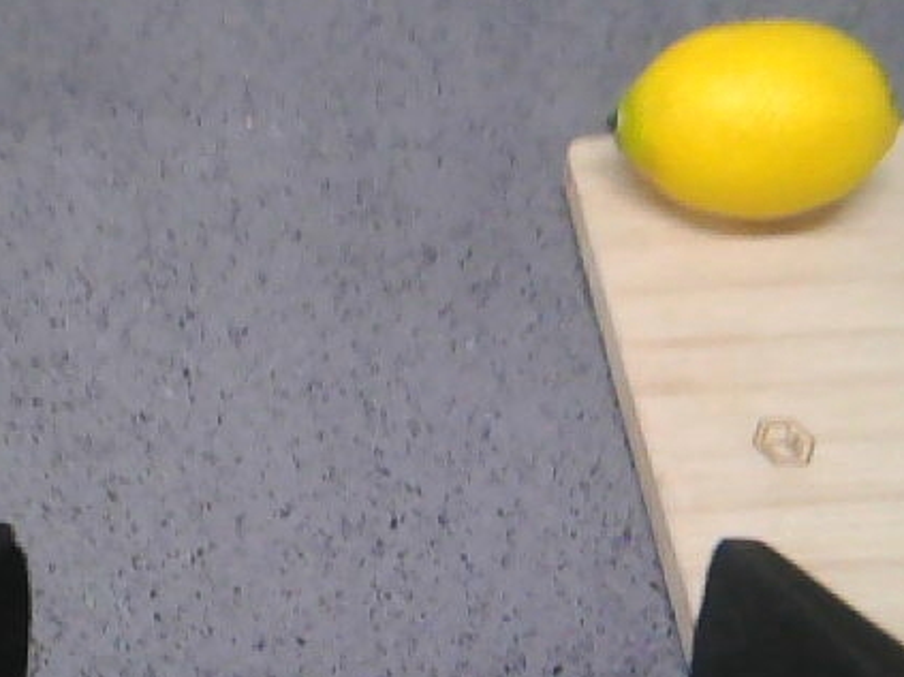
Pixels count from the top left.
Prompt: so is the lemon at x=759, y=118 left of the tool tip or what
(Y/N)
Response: N.

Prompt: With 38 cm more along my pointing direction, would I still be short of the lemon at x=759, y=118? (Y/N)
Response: N.

